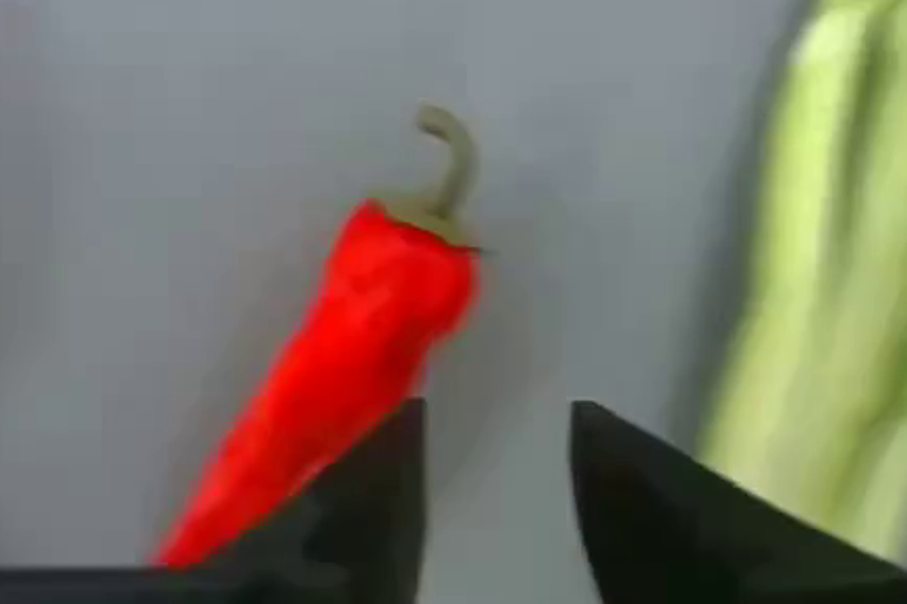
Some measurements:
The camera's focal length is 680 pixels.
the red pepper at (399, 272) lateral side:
left
